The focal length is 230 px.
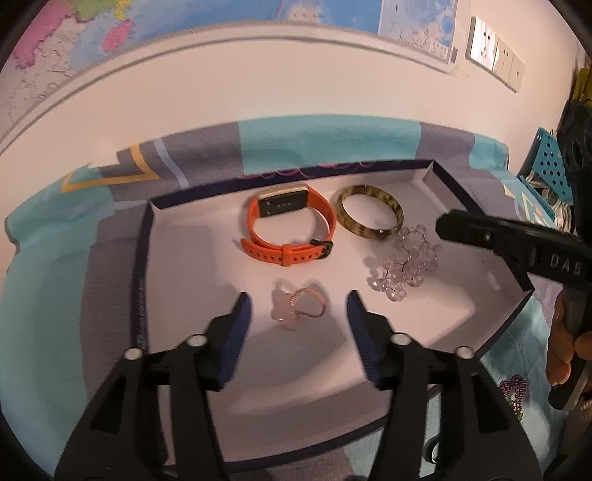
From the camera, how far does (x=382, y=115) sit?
25.9 centimetres

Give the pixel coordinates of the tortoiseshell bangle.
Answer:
[370, 213]

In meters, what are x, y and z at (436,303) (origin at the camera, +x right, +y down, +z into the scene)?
(0.105, 0.049, 0.144)

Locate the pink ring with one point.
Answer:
[299,309]

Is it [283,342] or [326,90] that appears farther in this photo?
[326,90]

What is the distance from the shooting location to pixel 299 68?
0.627ft

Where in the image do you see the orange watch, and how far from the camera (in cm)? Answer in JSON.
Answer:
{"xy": [292, 231], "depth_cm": 17.7}

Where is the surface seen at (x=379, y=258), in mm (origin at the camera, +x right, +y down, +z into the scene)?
(62, 15, 167)

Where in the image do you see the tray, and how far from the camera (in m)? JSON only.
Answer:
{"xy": [185, 237], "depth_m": 0.167}

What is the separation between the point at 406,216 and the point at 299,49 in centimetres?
20.2

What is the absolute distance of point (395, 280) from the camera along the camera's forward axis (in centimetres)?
15.5

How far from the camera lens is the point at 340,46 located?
0.178 metres

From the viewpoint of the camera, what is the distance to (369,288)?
0.493ft

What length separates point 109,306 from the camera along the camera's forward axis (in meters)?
0.122

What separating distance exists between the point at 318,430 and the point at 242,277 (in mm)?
110

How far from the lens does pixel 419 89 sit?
236mm

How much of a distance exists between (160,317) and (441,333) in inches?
7.58

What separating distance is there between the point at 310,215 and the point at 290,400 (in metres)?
0.139

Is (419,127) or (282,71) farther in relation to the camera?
(419,127)

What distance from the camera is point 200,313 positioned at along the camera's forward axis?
13.1cm

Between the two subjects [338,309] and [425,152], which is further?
[425,152]
